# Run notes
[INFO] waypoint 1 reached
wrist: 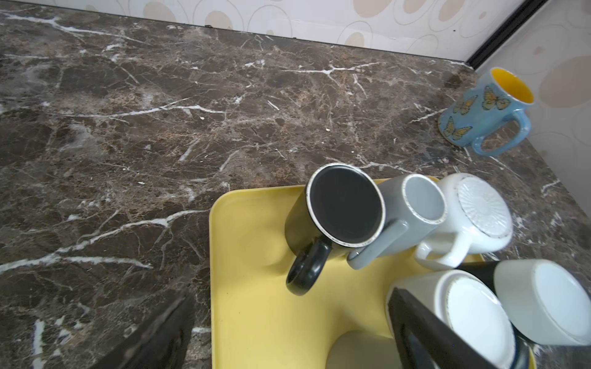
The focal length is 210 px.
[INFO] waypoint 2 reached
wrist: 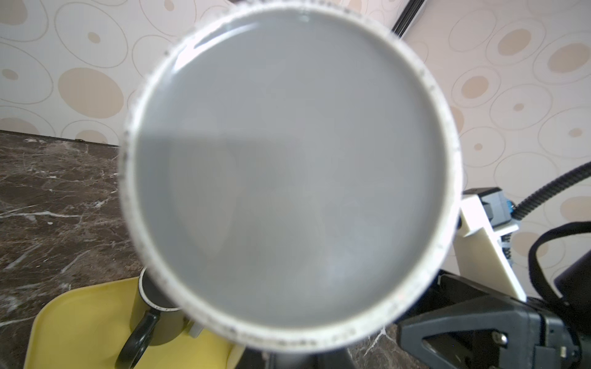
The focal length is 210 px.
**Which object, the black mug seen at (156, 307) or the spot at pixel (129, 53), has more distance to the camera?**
The spot at pixel (129, 53)

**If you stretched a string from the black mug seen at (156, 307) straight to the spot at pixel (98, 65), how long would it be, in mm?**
493 millimetres

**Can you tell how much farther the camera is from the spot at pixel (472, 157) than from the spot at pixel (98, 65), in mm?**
140 millimetres

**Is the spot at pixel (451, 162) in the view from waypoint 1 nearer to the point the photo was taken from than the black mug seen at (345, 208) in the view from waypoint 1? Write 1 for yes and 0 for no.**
0

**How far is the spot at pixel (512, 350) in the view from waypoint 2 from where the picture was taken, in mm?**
136 millimetres

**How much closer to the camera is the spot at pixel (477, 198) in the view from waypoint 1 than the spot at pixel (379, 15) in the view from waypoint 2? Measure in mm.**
423 millimetres

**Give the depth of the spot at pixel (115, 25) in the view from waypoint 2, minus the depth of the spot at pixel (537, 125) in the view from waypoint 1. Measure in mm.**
-127 millimetres

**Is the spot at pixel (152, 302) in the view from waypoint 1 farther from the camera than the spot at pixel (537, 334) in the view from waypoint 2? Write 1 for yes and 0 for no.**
1

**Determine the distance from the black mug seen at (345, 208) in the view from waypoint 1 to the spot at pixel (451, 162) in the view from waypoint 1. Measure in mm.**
346 millimetres

